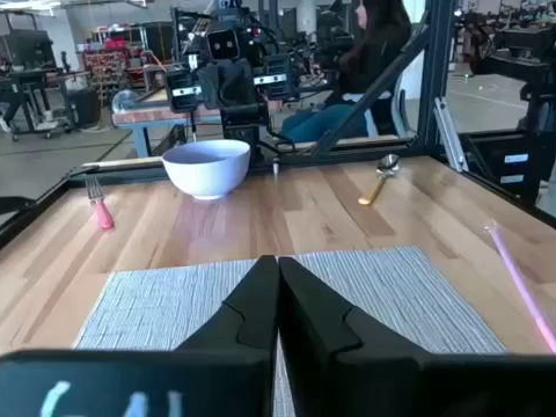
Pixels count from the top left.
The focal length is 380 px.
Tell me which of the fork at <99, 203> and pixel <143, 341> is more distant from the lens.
the fork at <99, 203>

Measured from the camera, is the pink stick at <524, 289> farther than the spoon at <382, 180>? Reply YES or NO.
NO

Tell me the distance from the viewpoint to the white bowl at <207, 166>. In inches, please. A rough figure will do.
21 in

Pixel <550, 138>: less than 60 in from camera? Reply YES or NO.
YES

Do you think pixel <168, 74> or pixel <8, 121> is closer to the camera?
pixel <168, 74>

